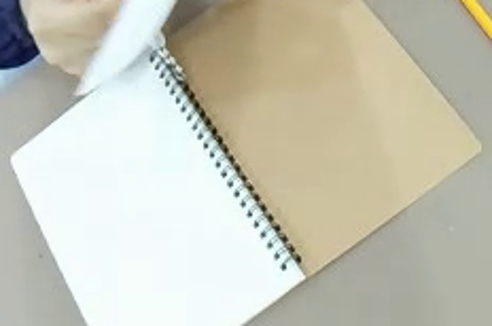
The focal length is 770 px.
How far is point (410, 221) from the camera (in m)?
0.468
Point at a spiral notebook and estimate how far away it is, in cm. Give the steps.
Location: (189, 193)
Edges: (65, 282), (397, 43)
Size in the image = √((397 - 65)² + (282 - 43)²) = 409 px
Real size ≈ 28.2 cm
Depth = focal length · real size / size in the image = 770 · 28.2 / 409 = 53.1 cm
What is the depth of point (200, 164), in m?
0.507
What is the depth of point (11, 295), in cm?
51.8
